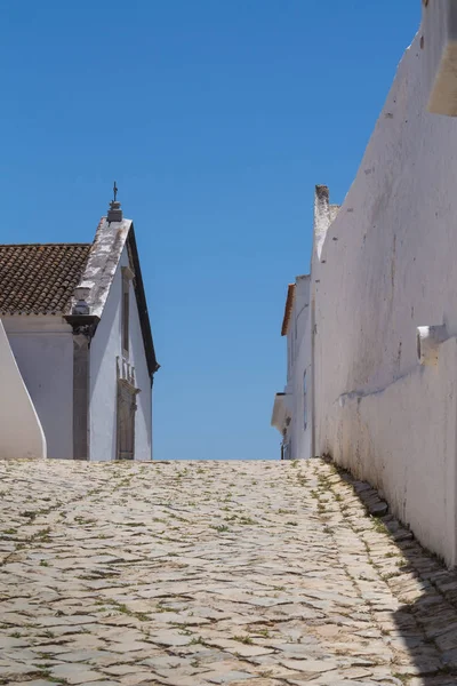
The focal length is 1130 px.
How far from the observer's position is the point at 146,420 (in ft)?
102

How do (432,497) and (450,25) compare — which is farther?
(432,497)

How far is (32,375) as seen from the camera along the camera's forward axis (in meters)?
24.0

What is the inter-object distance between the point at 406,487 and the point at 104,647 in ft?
12.2

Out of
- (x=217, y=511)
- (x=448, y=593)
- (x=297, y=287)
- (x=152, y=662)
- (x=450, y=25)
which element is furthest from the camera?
(x=297, y=287)

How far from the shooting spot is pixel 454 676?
4910mm

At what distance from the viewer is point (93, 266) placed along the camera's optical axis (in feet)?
84.8

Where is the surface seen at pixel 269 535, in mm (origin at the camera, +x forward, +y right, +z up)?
(8828, 318, -1508)

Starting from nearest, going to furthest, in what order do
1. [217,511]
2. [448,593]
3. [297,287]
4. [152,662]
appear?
[152,662] → [448,593] → [217,511] → [297,287]

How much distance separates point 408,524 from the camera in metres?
8.50

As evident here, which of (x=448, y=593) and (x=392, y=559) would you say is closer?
(x=448, y=593)

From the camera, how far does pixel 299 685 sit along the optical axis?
4.78m

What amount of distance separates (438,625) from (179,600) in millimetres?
1540

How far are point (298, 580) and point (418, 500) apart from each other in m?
1.38

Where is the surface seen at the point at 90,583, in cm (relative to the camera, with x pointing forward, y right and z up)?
(698, -85, -149)

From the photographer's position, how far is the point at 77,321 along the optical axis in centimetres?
2370

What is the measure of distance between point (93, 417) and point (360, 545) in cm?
1630

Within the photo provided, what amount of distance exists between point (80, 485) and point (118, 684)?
7.68m

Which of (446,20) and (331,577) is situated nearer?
(446,20)

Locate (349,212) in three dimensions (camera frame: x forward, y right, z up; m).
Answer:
(13.53, 1.45, 1.57)

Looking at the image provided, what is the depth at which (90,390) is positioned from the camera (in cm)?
2398

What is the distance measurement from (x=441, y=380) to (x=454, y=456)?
604 millimetres

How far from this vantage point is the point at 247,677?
4.93m
